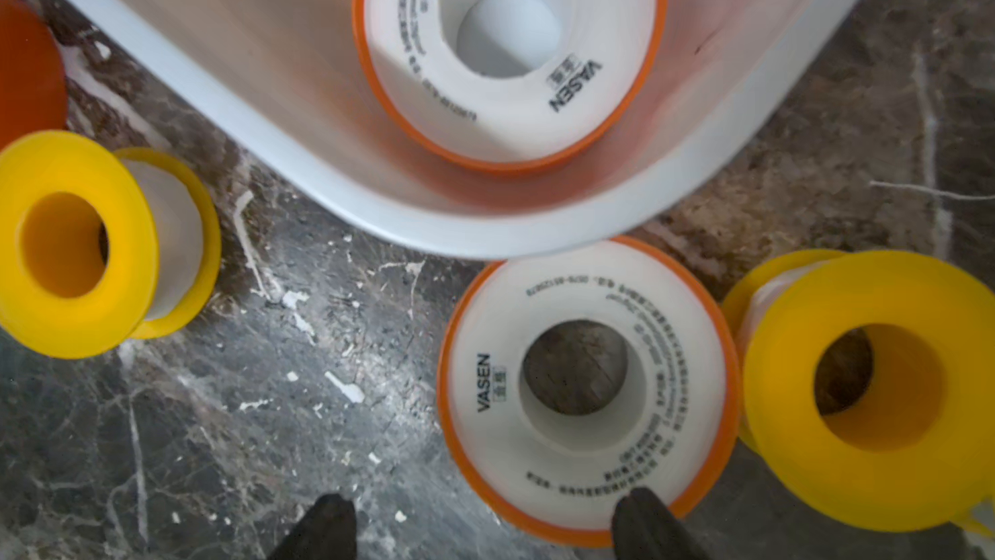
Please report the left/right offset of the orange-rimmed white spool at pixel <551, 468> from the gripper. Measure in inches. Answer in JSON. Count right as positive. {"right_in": 0.6}
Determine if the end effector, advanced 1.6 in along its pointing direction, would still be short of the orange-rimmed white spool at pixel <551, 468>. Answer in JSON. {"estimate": false}
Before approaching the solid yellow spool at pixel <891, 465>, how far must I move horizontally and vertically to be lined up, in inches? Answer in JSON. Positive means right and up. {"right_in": 3.5, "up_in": 0.2}
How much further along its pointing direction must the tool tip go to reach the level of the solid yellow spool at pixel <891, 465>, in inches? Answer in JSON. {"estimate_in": 0.3}
